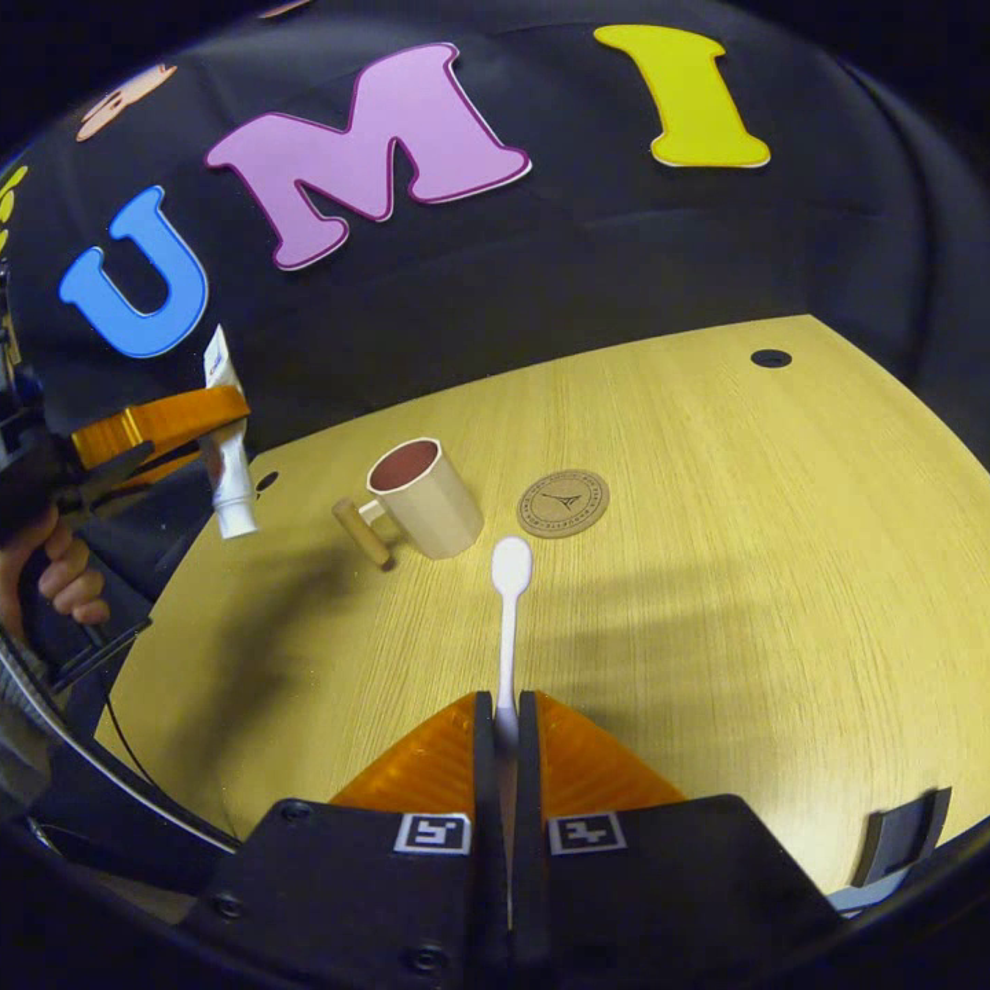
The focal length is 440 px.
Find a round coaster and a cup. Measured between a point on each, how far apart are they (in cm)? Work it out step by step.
Round coaster: at (564, 502), depth ≈ 41.7 cm
Cup: at (428, 498), depth ≈ 37.6 cm
Gap across the image ≈ 12.4 cm
Depth gap = 41.7 - 37.6 = 4.1 cm
Straight-line distance = sqrt(gap across the image^2 + depth gap^2) = sqrt(12.4^2 + 4.1^2) = 13.1 cm
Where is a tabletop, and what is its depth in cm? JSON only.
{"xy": [774, 591], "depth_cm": 25.8}
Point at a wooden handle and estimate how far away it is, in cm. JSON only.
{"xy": [363, 532], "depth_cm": 38.2}
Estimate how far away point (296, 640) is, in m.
0.425
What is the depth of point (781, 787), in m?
0.158
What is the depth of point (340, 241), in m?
0.462
